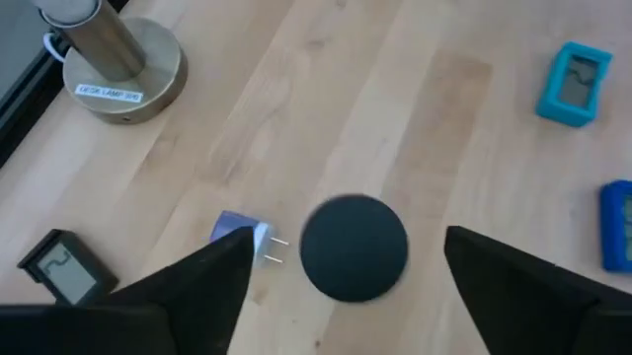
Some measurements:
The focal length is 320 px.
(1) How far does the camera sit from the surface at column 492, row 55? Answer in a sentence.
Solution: The camera is 26.9cm from the surface at column 492, row 55.
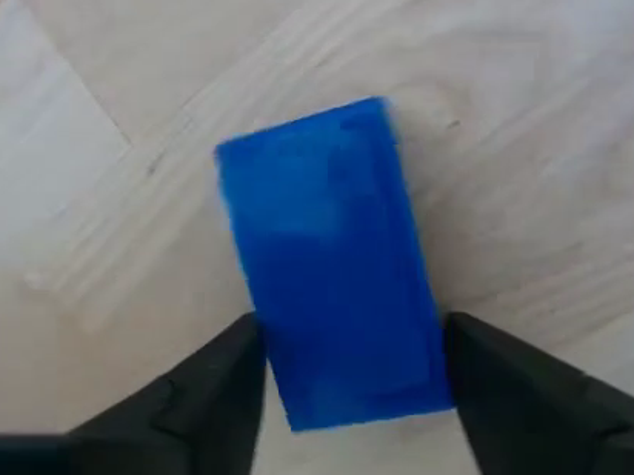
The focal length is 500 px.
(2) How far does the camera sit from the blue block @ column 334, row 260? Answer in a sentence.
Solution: The camera is 9.3cm from the blue block @ column 334, row 260.
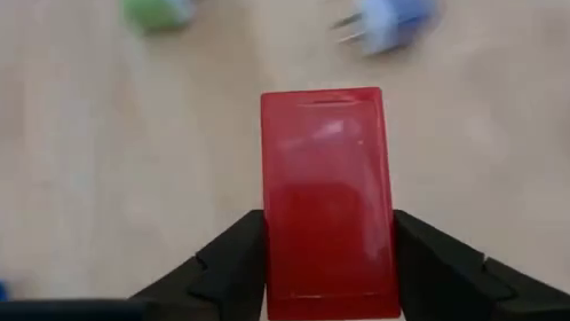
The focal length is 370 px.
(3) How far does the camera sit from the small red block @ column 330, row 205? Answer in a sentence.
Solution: The camera is 9.9cm from the small red block @ column 330, row 205.
